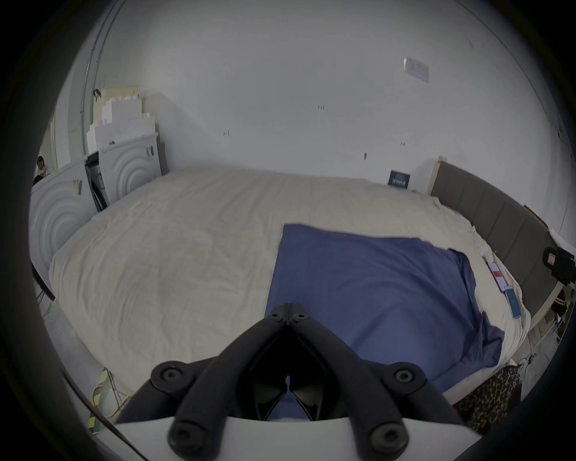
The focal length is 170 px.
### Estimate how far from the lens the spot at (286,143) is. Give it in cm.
103.3 cm

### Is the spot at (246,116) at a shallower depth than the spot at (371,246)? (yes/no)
no

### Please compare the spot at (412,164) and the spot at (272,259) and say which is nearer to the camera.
the spot at (272,259)

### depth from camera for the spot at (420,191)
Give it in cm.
105.8 cm

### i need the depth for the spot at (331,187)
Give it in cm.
84.7 cm

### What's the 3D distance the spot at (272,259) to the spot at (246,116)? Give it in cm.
103.6 cm

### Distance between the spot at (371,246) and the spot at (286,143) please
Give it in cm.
89.0 cm

